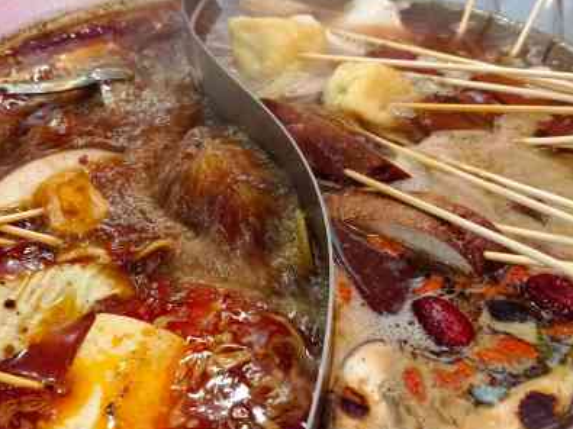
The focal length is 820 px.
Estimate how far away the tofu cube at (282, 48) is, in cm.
37.7
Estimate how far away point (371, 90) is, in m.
0.331
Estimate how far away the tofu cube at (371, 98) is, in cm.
34.7
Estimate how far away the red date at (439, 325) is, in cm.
24.6
